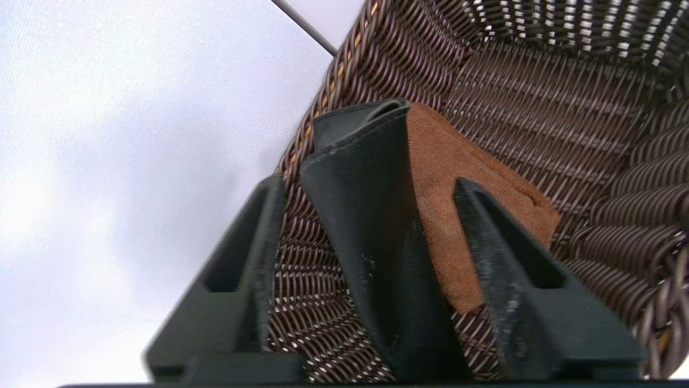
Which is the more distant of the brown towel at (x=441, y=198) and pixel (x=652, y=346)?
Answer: My answer is the brown towel at (x=441, y=198).
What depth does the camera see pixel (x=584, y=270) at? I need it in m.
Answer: Estimated at 0.182 m.
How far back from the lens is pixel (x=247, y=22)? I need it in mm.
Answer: Roughly 167 mm from the viewpoint.
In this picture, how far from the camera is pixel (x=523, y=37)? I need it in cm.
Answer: Estimated at 23.9 cm.
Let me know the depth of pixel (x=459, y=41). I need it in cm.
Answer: The camera is 25.6 cm from pixel (x=459, y=41).
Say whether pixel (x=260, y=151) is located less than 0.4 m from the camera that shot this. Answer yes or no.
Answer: yes
